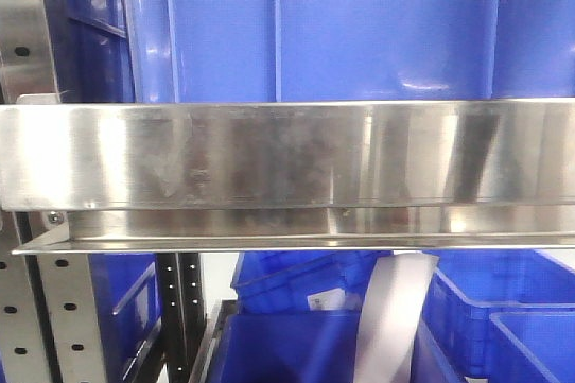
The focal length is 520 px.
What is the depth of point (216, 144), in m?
0.343
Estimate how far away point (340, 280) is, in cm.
98.9
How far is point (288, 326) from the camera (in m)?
0.966
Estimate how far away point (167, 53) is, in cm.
34.3
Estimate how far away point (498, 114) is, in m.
0.339
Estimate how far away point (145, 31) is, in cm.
34.0
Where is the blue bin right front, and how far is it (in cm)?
(553, 381), 75.5 cm
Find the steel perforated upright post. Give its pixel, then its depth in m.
(77, 332), 0.551 m
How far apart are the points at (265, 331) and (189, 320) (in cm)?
41.9
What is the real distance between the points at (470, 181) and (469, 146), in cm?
2.3
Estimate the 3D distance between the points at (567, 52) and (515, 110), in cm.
5.4
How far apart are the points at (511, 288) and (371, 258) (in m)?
0.645
